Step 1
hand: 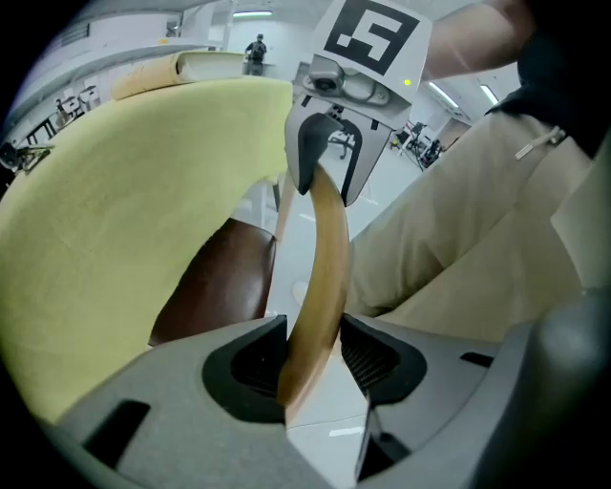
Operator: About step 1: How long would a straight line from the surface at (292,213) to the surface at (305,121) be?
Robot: 105.0cm.
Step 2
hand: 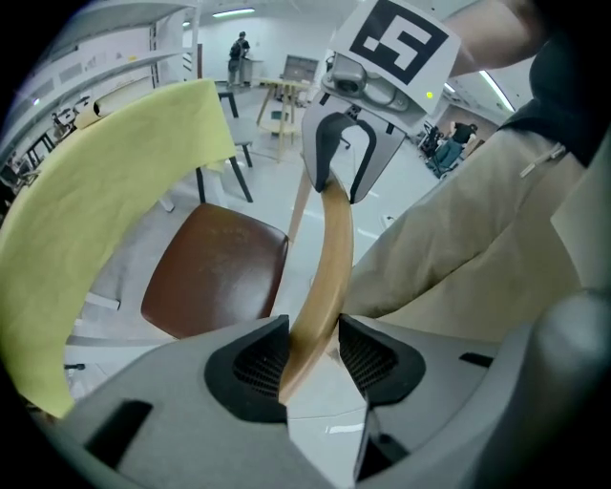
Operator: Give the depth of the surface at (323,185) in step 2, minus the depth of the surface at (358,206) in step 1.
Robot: -125.5cm.
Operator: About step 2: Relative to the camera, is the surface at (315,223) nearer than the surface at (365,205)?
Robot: Yes.
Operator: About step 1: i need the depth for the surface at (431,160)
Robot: 369.6cm.
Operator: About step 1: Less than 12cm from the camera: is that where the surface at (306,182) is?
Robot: No.
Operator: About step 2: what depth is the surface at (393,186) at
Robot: 172.4cm.
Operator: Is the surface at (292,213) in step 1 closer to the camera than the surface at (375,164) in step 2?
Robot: No.
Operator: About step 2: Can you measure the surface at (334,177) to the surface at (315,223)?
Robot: 94.4cm.
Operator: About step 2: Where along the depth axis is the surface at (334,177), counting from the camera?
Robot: 17.8cm.
